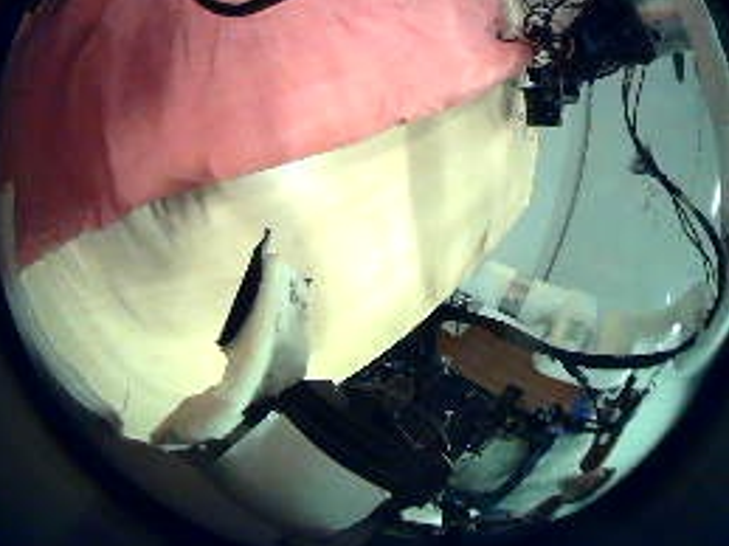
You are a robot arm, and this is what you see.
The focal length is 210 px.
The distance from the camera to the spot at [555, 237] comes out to ninety-one centimetres.
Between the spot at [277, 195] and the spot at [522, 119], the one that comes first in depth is the spot at [277, 195].
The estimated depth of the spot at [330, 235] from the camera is sixteen centimetres.
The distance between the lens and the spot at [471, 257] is thirty-eight centimetres.
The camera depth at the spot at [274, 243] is fourteen centimetres.
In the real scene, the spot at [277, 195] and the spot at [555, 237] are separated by one hundred thirty-four centimetres, point to point.
